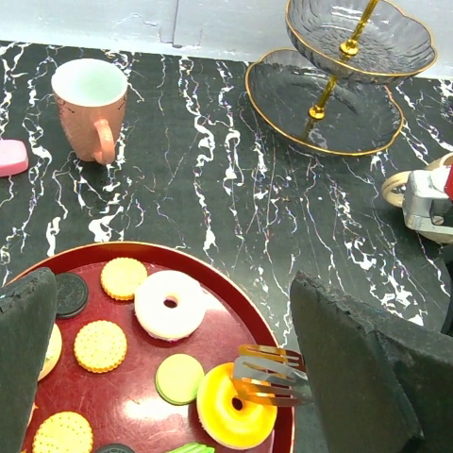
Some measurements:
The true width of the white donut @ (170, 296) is 0.068 m.
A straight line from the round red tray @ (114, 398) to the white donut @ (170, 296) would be 0.106 m long.
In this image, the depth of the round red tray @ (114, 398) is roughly 0.365 m.
